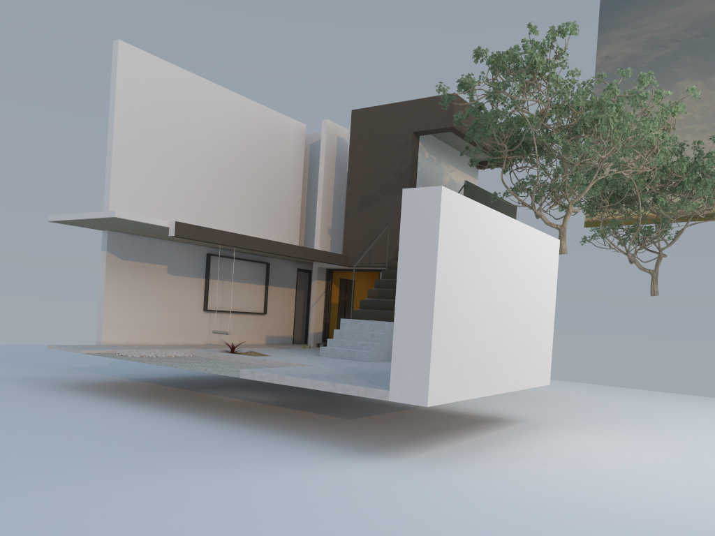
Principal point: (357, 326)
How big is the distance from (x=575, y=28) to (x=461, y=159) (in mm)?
6423

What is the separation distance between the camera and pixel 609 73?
23.2 metres

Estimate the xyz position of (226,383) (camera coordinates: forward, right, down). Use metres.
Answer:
(12.67, -2.69, 1.18)

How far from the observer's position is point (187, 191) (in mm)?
13206

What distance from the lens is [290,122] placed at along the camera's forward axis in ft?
51.6

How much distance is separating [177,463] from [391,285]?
7.39 m

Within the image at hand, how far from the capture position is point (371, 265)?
14.4 m

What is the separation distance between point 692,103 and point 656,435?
16.3 meters

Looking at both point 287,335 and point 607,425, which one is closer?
point 607,425

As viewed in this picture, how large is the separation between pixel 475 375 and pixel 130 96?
889cm

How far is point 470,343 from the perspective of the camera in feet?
24.3

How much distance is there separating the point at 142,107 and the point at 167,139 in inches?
31.0

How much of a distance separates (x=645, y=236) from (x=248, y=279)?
1133cm

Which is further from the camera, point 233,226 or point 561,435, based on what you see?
point 233,226

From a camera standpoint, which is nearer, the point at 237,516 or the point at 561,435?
the point at 237,516

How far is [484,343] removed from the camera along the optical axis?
25.4 feet

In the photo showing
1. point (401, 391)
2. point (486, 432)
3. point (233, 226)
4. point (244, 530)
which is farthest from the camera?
point (233, 226)

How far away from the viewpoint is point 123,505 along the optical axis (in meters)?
4.72

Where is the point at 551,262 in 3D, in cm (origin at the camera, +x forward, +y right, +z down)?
(973, 307, -101)

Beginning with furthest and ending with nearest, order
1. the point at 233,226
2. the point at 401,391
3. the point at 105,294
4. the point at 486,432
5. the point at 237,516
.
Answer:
the point at 233,226 > the point at 105,294 > the point at 486,432 > the point at 401,391 > the point at 237,516

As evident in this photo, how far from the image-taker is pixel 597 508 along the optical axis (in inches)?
215

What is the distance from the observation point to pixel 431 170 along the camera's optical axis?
1469 centimetres

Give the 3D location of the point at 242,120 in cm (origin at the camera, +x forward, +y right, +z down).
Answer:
(1439, -268, -481)
